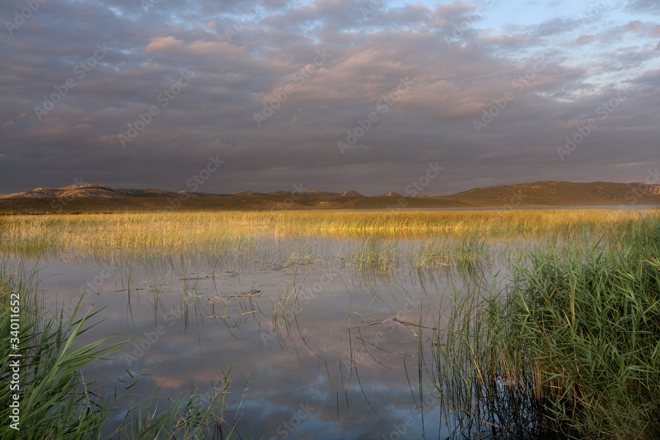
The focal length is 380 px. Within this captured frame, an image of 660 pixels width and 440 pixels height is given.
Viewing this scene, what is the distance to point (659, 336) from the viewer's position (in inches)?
114

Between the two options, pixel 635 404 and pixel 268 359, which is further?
pixel 268 359

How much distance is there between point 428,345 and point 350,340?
964mm

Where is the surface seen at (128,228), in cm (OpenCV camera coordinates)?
(-963, 41, 1836)

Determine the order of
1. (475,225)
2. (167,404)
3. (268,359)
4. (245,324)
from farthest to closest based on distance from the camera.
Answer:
(475,225) → (245,324) → (268,359) → (167,404)

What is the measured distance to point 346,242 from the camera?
15250 mm

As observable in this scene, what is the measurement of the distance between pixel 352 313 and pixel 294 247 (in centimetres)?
758

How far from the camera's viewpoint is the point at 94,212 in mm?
49562

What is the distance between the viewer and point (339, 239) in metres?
16.7

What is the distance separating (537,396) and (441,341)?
1395 millimetres

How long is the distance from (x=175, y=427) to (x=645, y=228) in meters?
6.09

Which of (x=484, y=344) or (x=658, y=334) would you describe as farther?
(x=484, y=344)

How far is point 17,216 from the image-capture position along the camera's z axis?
26.8 meters

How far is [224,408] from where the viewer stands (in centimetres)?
324

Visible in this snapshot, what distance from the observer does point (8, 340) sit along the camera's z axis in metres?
2.38

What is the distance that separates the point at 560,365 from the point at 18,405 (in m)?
3.80

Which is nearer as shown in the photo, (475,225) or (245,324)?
(245,324)

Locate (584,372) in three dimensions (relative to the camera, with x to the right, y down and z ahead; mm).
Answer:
(1978, 1185, 2988)

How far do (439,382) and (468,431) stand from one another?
665 mm

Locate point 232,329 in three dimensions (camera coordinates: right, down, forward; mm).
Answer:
(-1355, 1525, 5352)

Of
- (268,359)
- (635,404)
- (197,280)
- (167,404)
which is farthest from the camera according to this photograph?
(197,280)

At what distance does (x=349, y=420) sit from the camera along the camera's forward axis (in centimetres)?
318

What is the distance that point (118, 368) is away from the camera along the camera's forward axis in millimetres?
4102
